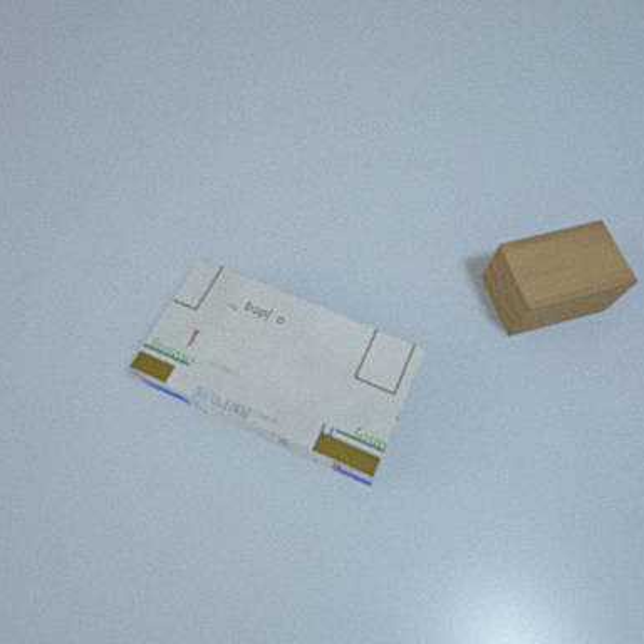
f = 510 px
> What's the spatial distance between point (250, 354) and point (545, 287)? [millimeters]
150
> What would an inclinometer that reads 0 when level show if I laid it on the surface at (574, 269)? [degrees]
0
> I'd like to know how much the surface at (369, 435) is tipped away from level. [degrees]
0
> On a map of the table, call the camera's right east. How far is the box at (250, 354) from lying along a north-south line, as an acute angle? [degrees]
63
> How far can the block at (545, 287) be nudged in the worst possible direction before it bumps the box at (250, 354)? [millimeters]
56
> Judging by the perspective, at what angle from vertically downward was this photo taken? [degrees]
25
